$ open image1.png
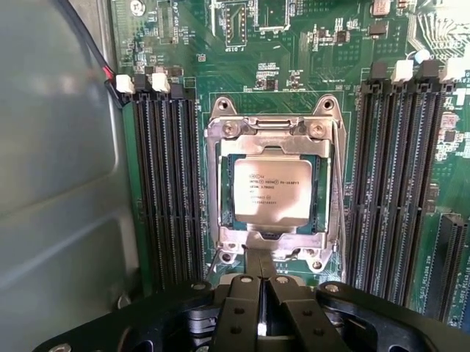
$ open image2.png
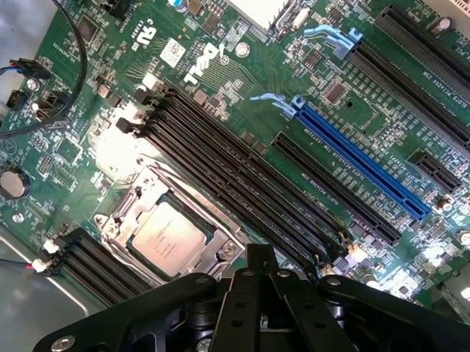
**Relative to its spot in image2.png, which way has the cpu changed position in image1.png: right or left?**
Right

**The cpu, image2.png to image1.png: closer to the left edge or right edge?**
Right edge

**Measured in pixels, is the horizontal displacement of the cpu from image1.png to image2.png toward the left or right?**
Left

